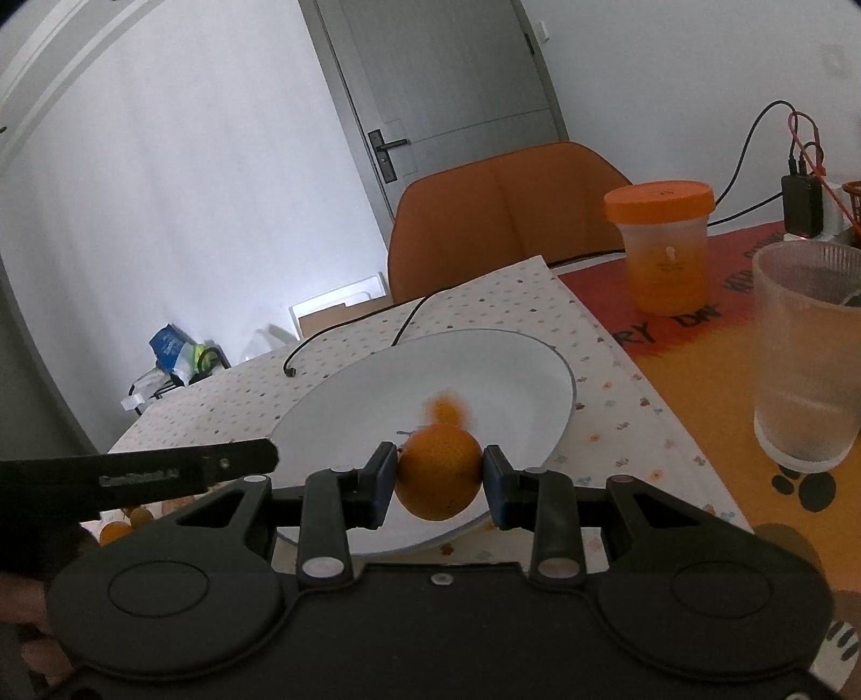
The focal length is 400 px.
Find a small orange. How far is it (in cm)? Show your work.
Location: (440, 460)
Edges: (434, 520), (445, 424)
Apparent size = √((445 − 434)² + (520 − 424)²) = 97 px
Actual size ≈ 3.2 cm
Distance = focal length × actual size / apparent size = 400 × 3.2 / 97 = 13.2 cm
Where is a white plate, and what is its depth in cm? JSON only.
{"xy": [515, 385], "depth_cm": 25.7}
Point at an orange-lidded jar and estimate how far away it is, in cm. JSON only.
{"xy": [662, 219], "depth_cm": 25.7}
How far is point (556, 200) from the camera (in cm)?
64.3
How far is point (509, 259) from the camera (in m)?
0.675
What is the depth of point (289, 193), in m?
1.499
